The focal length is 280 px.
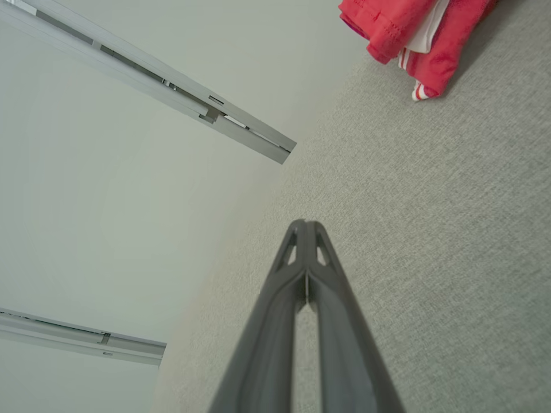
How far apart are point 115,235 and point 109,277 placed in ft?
0.456

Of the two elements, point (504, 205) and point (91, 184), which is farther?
point (91, 184)

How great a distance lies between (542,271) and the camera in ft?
0.357

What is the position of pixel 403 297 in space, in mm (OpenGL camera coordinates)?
(75, -53, -160)

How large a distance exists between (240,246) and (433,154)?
0.321 meters

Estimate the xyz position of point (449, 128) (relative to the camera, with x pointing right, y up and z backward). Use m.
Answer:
(0.112, 0.050, -0.174)

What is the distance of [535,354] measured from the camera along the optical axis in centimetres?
10.3

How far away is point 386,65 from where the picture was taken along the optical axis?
0.271 meters

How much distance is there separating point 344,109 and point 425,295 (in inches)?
8.96

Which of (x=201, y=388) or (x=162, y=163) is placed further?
(x=162, y=163)

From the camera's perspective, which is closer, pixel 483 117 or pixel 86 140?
pixel 483 117

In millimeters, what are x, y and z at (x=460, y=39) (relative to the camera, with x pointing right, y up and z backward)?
(115, 104, -164)

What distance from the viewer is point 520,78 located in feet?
0.470

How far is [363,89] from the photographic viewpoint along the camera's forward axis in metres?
0.295

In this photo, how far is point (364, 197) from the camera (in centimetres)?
21.9

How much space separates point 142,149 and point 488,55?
0.634m

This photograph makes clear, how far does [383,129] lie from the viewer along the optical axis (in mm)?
233

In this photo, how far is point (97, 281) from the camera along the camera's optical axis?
30.70 inches

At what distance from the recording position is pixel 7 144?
59.5cm

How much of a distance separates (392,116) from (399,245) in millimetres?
116

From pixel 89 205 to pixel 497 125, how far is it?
76.8 cm

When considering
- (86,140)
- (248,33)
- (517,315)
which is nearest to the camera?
(517,315)

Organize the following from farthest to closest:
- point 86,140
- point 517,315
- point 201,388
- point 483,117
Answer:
point 86,140, point 201,388, point 483,117, point 517,315
